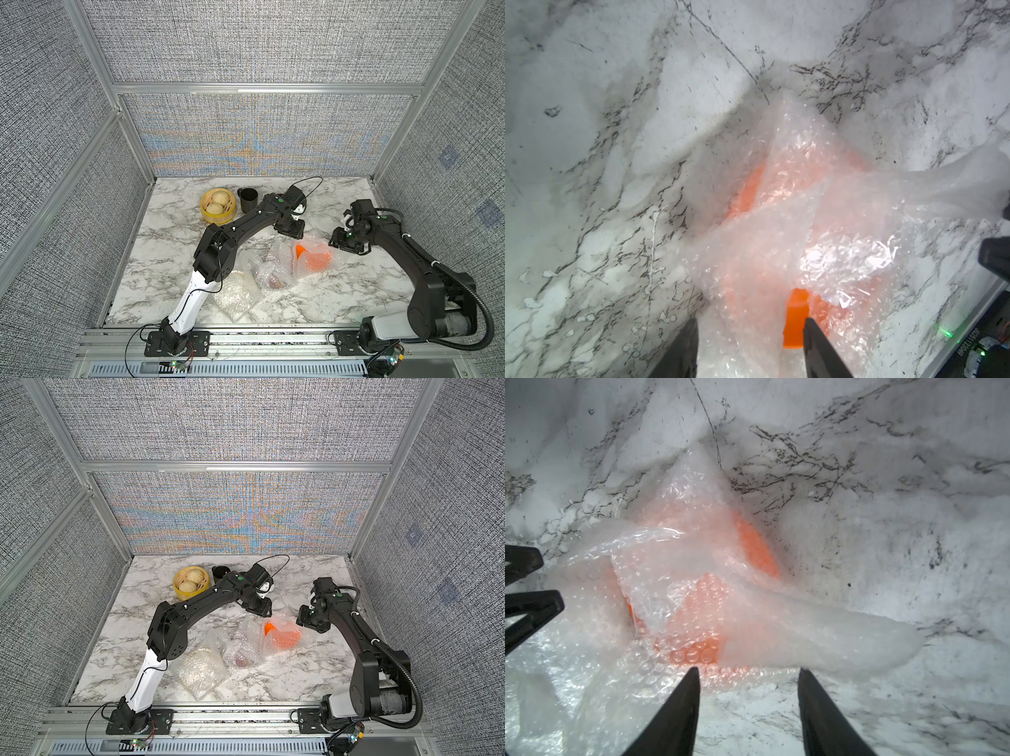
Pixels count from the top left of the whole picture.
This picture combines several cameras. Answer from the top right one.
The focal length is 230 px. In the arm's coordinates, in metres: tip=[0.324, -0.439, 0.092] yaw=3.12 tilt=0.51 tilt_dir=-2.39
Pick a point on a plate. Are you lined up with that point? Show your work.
Plate: at (795, 321)
Spot straight below the gripper: (707, 262)
Error right in the picture ≈ 0.056 m
Error up in the picture ≈ -0.038 m
Picture right, in the arm's axes = (cos(yaw), sin(yaw)) = (cos(3.12), sin(3.12)) = (-1.000, 0.022)
Picture up, in the arm's axes = (-sin(yaw), cos(yaw)) = (-0.022, -1.000)
Move = error right × picture right + error up × picture up = 0.056 × (-1.000, 0.022) + (-0.038) × (-0.022, -1.000) = (-0.055, 0.039) m
Target = tip + move = (0.324, -0.439) + (-0.055, 0.039) = (0.269, -0.400) m
Distance to move = √((-0.055)² + 0.039²) = 0.067 m
Lined up (within 0.02 m)? 0.067 ≥ 0.02, so no
